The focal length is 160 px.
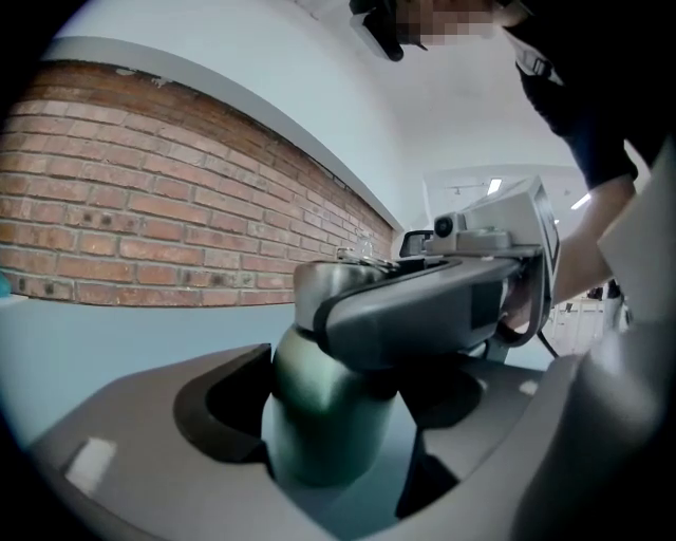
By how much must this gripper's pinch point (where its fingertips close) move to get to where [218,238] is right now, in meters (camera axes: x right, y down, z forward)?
(-0.344, -0.148, 0.290)

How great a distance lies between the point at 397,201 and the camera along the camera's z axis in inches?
49.73

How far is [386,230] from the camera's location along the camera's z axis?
141.0cm

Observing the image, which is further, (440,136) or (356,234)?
(440,136)

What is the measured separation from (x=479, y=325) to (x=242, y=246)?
547mm

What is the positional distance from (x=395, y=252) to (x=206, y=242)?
1493 mm

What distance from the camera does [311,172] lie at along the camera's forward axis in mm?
671

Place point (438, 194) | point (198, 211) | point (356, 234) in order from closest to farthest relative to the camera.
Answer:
point (198, 211)
point (356, 234)
point (438, 194)

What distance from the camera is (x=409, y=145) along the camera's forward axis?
1529 mm

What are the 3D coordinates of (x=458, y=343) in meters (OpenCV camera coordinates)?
(0.046, 0.027, 0.048)

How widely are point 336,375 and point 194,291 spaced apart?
0.47m

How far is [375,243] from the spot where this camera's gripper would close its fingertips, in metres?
1.20

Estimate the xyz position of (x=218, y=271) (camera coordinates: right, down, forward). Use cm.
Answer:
(-33.7, 0.0, 40.6)

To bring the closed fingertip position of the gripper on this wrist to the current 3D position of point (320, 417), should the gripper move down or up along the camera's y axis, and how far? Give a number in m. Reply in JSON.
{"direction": "down", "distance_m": 0.031}

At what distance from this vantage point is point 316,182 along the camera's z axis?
0.70 meters

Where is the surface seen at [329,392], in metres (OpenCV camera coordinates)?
(-0.003, 0.067, 0.077)

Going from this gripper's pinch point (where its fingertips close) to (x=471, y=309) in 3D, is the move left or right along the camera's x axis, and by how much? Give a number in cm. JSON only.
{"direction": "right", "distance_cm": 4.1}

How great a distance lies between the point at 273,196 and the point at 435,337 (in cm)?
62.7

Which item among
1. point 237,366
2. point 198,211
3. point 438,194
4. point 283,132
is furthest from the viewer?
point 438,194

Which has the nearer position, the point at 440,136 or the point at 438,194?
the point at 440,136

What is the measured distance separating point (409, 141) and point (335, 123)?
1.58m

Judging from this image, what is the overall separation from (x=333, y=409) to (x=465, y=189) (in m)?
3.88

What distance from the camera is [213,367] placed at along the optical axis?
0.06m

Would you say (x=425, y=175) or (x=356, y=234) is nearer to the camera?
(x=356, y=234)

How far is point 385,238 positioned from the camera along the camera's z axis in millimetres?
1398

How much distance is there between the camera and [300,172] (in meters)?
0.62

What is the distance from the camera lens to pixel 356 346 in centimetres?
4.3
